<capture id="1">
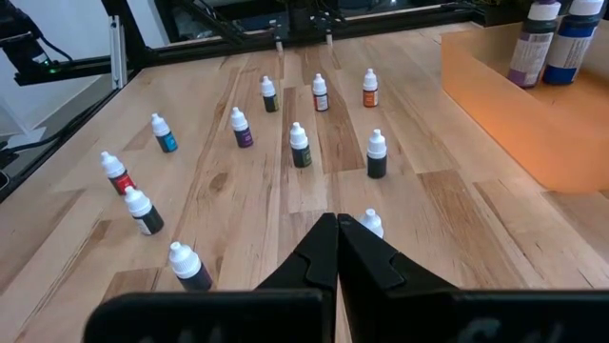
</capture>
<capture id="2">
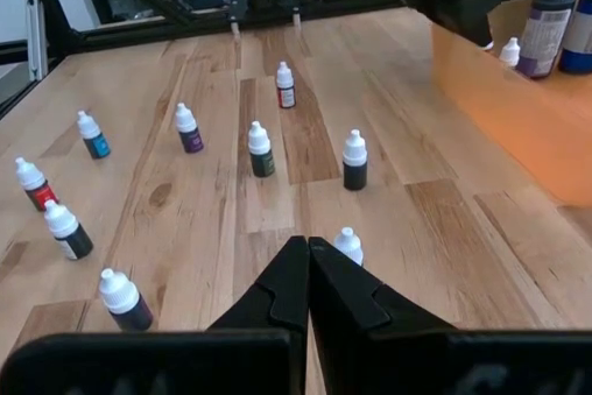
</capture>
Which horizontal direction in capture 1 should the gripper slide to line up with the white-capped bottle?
left
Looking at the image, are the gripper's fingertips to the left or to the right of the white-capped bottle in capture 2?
right
